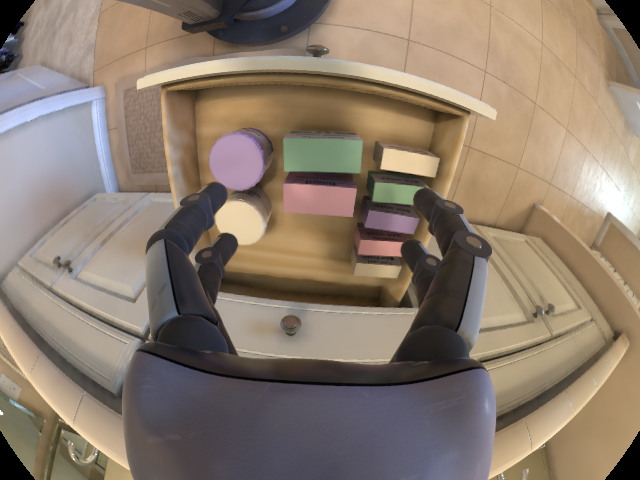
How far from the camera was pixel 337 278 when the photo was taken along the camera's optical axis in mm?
503

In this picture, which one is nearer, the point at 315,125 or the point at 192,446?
the point at 192,446

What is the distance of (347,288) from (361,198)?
231mm

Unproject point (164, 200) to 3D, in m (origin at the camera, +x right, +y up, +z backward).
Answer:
(-0.542, 0.138, -0.644)

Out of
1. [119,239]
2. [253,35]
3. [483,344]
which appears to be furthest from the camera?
[253,35]

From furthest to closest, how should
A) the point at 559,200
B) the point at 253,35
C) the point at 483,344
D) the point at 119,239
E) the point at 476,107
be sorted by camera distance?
1. the point at 559,200
2. the point at 253,35
3. the point at 119,239
4. the point at 483,344
5. the point at 476,107

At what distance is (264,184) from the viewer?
377mm

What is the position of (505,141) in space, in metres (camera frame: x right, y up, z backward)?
(0.796, 0.423, -0.664)

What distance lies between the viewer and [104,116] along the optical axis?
0.587 m

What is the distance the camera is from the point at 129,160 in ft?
2.387

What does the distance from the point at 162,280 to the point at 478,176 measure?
106.1 cm

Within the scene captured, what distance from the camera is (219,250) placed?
0.128 m

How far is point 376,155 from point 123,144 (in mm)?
1092

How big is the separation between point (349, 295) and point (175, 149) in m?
0.479

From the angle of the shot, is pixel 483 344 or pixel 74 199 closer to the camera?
pixel 483 344

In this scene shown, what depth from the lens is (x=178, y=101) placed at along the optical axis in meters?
0.242

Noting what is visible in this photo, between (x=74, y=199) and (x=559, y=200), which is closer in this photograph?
(x=74, y=199)

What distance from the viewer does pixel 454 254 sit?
0.068 m

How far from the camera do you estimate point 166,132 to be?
0.787ft

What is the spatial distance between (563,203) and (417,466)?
170.1 centimetres

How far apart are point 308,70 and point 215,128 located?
0.683 ft

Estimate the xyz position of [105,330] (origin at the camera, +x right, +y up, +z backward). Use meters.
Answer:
(-0.378, -0.160, -0.242)

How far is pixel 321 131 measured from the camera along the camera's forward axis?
0.314m
